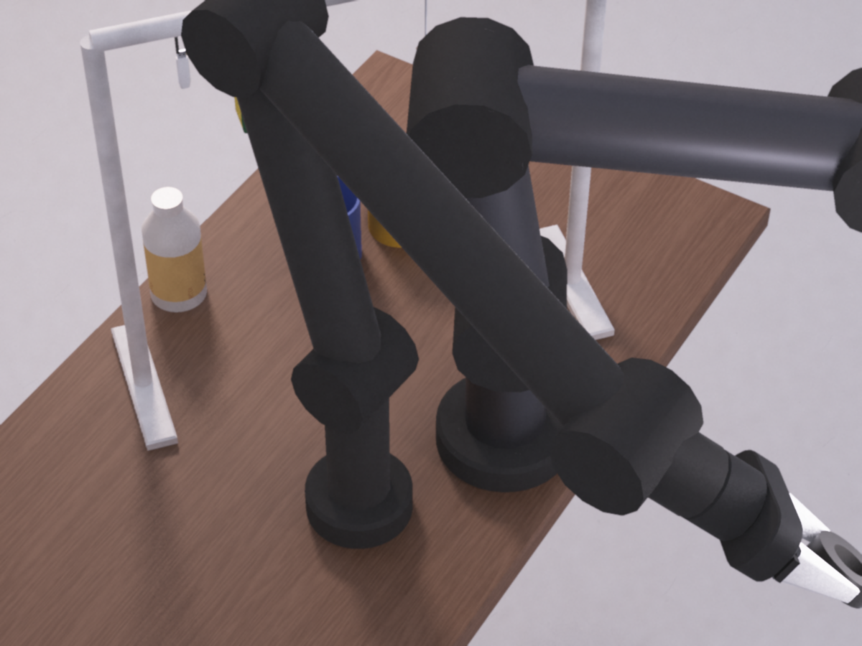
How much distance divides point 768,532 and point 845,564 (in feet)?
0.417

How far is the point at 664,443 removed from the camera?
4.354 feet

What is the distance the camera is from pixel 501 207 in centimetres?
159.2

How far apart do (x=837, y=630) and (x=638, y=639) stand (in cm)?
26.5

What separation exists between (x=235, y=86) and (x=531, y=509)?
1.839ft

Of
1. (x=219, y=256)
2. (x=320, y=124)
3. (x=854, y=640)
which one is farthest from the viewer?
(x=854, y=640)

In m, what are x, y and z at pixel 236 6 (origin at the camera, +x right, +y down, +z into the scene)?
(-0.142, -0.231, 1.411)

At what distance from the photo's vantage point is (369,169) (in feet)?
4.569

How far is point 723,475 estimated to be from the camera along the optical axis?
1.359 m

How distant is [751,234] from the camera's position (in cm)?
206.5

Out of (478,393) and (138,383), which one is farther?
(138,383)

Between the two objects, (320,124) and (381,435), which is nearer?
(320,124)

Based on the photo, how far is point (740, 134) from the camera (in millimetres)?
1551

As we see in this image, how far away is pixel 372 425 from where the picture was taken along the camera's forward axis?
1682 mm

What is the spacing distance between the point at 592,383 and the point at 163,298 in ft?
2.427

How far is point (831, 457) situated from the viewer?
276.0cm

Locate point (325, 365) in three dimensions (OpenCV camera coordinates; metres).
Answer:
(-0.088, 0.036, 1.619)
